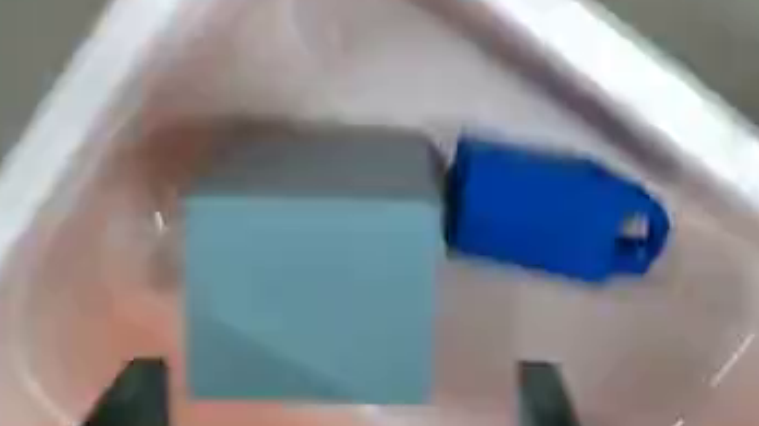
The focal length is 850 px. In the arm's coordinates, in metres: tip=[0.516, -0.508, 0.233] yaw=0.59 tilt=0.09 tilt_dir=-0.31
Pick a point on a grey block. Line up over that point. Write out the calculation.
Grey block: at (311, 263)
Spot straight below the gripper: (351, 199)
Offset right in the image ≈ -0.013 m
Offset up in the image ≈ -0.020 m
Image right, in the arm's axes = (cos(yaw), sin(yaw)) = (cos(0.59), sin(0.59)) = (0.831, 0.556)
Image up, in the arm's axes = (-sin(yaw), cos(yaw)) = (-0.556, 0.831)
Move = offset right · image right + offset up · image up = -0.013 · (0.831, 0.556) + (-0.020) · (-0.556, 0.831) = (0.000, -0.024) m
Target = tip + move = (0.516, -0.508) + (0.000, -0.024) = (0.516, -0.532) m
Length of the move = √(0.000² + (-0.024)²) = 0.024 m
Lined up to begin with (within 0.02 m)? 0.024 ≥ 0.02, so no
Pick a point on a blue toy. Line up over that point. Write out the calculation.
Blue toy: at (558, 215)
Spot straight below the gripper: (351, 199)
Offset right in the image ≈ 0.083 m
Offset up in the image ≈ -0.024 m
Image right, in the arm's axes = (cos(yaw), sin(yaw)) = (cos(0.59), sin(0.59)) = (0.831, 0.556)
Image up, in the arm's axes = (-sin(yaw), cos(yaw)) = (-0.556, 0.831)
Move = offset right · image right + offset up · image up = 0.083 · (0.831, 0.556) + (-0.024) · (-0.556, 0.831) = (0.082, 0.026) m
Target = tip + move = (0.516, -0.508) + (0.082, 0.026) = (0.598, -0.482) m
Length of the move = √(0.082² + 0.026²) = 0.086 m
Lined up to begin with (within 0.02 m)? 0.086 ≥ 0.02, so no
